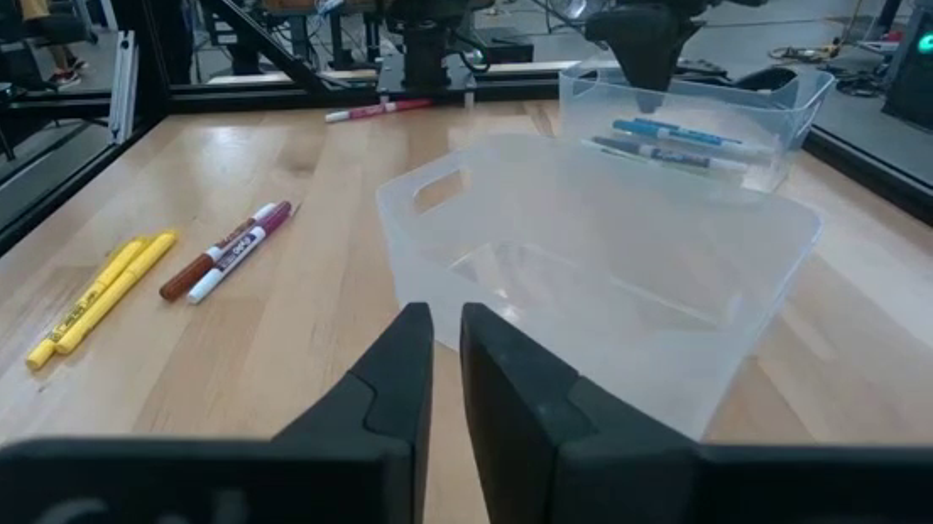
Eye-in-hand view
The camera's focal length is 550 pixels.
Q1. Should the TCP slide left or right to align with the yellow marker @ 161,244?
A1. left

Q2. Looking down the gripper's axis, how far ahead of the tips is the yellow marker @ 161,244?
A2. 30.0 cm

